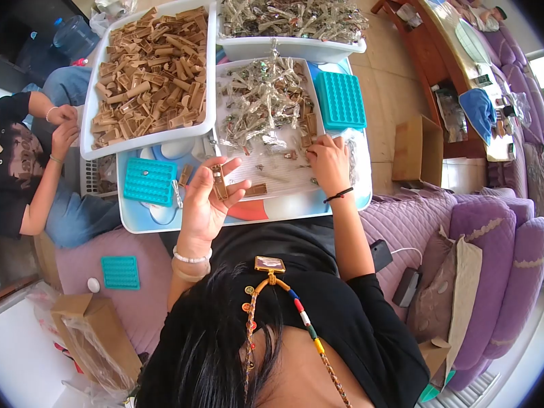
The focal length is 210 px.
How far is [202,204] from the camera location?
0.874 feet

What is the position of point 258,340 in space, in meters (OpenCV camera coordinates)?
(-0.014, 0.151, 0.195)

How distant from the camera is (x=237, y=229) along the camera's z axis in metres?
0.432

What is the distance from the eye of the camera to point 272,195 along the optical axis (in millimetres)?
421

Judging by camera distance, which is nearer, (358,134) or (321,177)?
(321,177)

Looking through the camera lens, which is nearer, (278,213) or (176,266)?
(176,266)

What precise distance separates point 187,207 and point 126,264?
0.382 m

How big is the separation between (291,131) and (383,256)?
40.9 cm

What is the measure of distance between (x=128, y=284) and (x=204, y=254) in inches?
14.23

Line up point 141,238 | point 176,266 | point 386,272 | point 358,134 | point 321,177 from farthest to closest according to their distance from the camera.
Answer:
1. point 386,272
2. point 141,238
3. point 358,134
4. point 321,177
5. point 176,266

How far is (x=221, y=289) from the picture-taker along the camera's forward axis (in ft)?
0.779

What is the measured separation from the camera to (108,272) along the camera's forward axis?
0.439 meters

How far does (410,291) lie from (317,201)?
0.467m

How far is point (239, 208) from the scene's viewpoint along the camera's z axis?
16.50 inches

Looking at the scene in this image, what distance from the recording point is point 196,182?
278 millimetres

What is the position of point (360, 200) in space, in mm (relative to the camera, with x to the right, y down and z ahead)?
(197, -9, 438)

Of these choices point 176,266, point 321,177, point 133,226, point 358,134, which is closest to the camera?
point 176,266

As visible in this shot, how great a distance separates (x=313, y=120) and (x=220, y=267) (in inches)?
13.41

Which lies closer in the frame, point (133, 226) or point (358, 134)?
point (133, 226)

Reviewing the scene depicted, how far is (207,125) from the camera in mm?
300

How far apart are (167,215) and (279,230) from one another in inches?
9.52

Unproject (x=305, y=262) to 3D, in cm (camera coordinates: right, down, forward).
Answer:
(6.3, 10.8, 37.4)

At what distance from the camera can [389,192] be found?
103.8cm
